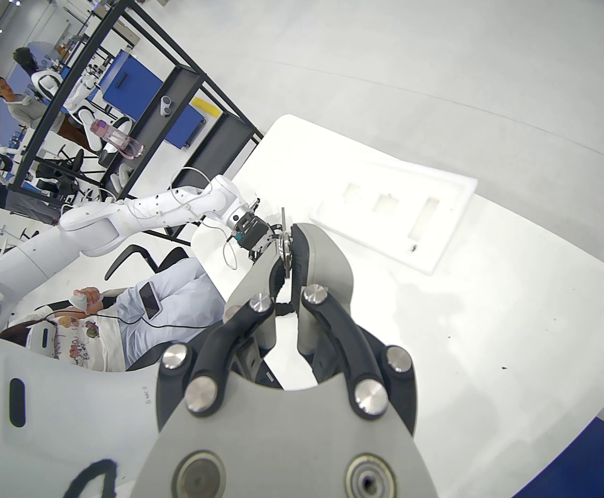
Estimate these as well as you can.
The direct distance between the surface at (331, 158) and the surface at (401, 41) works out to 1.5 metres.
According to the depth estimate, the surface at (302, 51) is 1.9 metres from the camera.
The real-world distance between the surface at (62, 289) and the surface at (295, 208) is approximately 4.2 metres.
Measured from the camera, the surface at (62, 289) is 3.0 metres away.
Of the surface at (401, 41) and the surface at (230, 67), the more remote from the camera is the surface at (230, 67).
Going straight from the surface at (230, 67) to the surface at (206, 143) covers 1.7 metres.
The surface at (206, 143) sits 1.4 metres from the camera.
